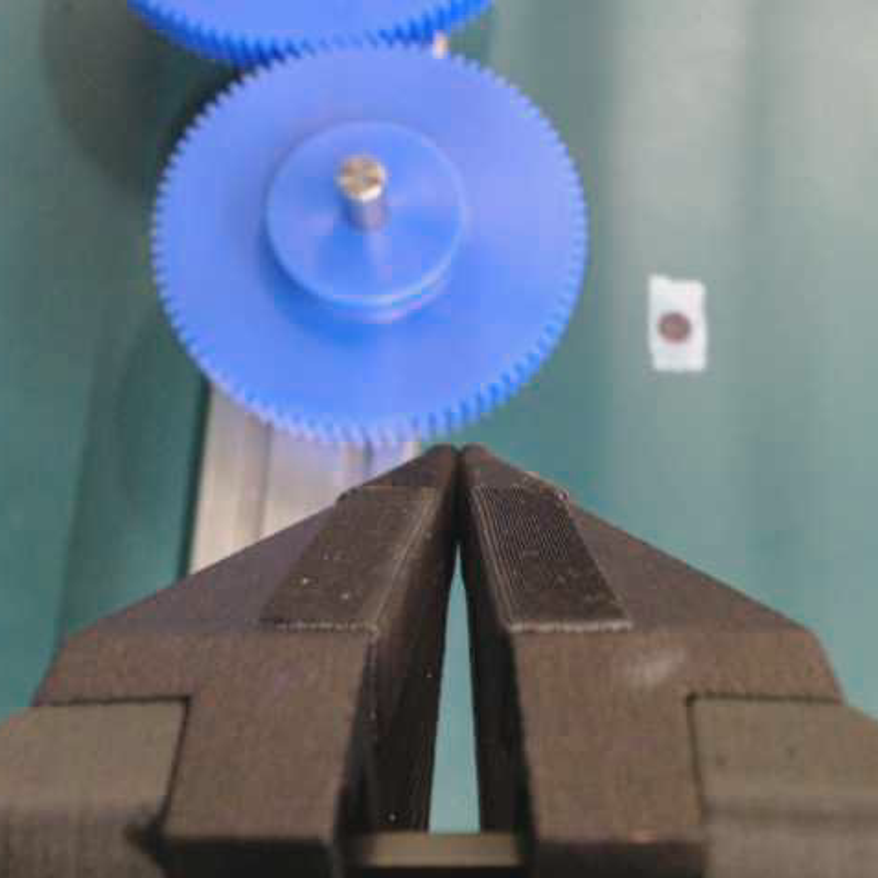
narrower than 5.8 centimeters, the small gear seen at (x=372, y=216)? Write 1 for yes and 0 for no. 0
